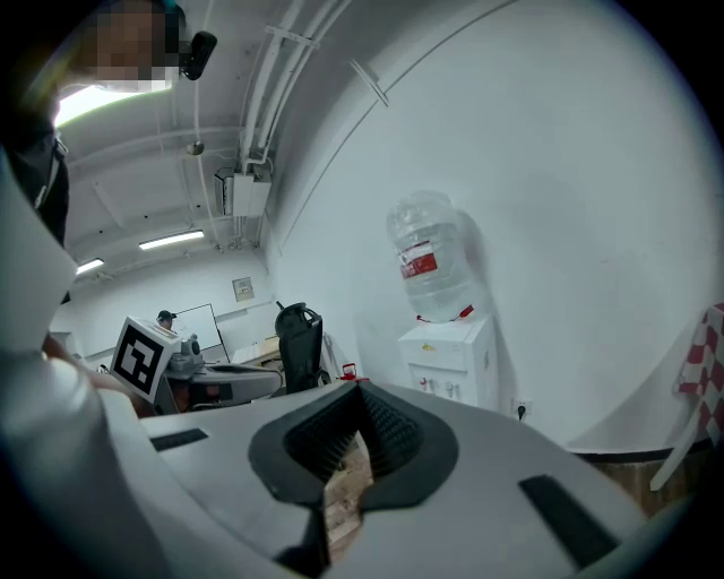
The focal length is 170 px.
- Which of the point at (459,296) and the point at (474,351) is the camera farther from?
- The point at (459,296)
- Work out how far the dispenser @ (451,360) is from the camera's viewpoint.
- 46.9 cm
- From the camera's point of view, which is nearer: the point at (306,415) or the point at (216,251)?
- The point at (306,415)
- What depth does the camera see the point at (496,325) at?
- 57.7 cm
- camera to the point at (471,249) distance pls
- 60.4 cm
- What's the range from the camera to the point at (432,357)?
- 52.3 cm
